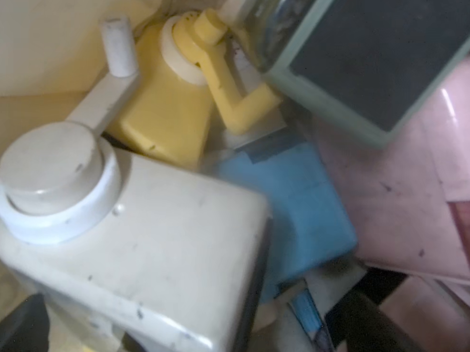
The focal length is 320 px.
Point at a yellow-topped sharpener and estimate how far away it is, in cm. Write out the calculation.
Location: (188, 86)
Edge pixels: (139, 40), (207, 134)
Size in pixels = sqrt((207 - 139)^2 + (134 - 40)^2) = 116 px
Real size ≈ 4.8 cm
Depth = focal length * real size / size in pixels = 320 * 4.8 / 116 = 13.2 cm
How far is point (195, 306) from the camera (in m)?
0.075
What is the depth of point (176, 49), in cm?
13.9
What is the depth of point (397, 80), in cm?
9.3
